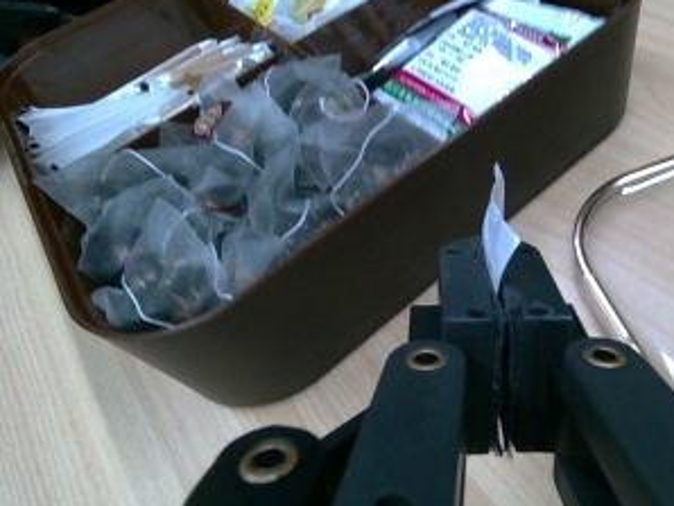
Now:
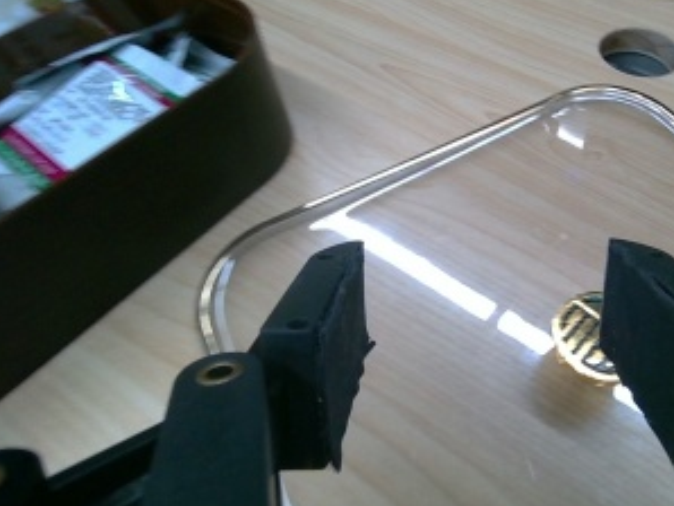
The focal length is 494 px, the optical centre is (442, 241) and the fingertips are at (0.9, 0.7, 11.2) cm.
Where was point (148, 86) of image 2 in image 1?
[528, 30]
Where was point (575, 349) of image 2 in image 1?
out of view
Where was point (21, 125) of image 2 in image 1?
[412, 67]
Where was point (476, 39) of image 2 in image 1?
out of view
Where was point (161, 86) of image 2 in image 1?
[544, 29]
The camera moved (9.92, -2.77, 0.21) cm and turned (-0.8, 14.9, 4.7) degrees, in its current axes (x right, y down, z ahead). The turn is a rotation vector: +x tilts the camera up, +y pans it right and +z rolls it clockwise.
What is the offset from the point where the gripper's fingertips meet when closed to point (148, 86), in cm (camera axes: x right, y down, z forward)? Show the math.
In image 1: (528, 30)
Lens distortion: small
Without the rotation = (528, 30) rotated by (0.8, -14.9, -4.7) degrees = (381, 22)
Shift in x = 381 - 148 = 233 px
Pixels from centre = 381 - 442 = -61 px
Depth = (focal length × move right - pixels from centre × move ahead) / shift = (494 × 9.92 - (-61) × 0.21) / 233 = (4900.48 - (-12.81)) / 233 = 4913.29 / 233 = 21.1 cm
Right of the camera ≈ -12.7 cm
Down from the camera ≈ -6.7 cm
Offset = (right, down, depth) - fingertips = (-12.7, -6.7, 21.1) - (0.9, 0.7, 11.2) = (-13.6, -7.4, 9.9) cm
Is that point where the fingertips would close? no
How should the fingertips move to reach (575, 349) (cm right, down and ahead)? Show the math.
In image 1: out of view, so can't triangulate
Depth ≈ 16.4 cm
Right of the camera = (x - centre x) × depth / focal length = (575 - 442) × 16.4 / 494 = 4.4 cm
Down from the camera = (y - centre y) × depth / focal length = (349 - 241) × 16.4 / 494 = 3.6 cm
Offset = (right, down, depth) - fingertips = (4.4, 3.6, 16.4) - (0.9, 0.7, 11.2) = (3.5, 2.9, 5.2) cm
Is that point where the fingertips would close? no
